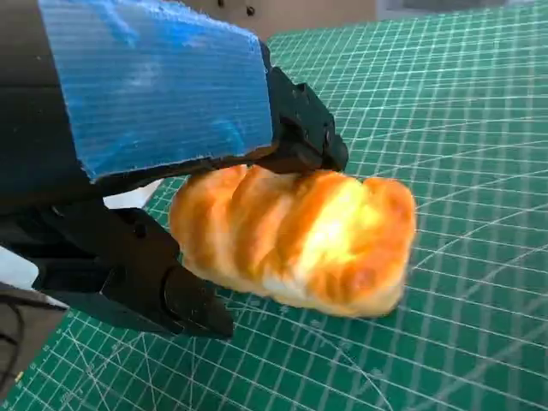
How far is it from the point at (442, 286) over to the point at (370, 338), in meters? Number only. 0.037
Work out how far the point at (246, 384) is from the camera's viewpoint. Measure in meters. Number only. 0.141
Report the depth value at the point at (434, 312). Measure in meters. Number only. 0.134
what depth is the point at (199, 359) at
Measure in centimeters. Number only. 15.4
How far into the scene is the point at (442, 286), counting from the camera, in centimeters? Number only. 13.9
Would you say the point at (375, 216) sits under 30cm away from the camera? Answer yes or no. yes
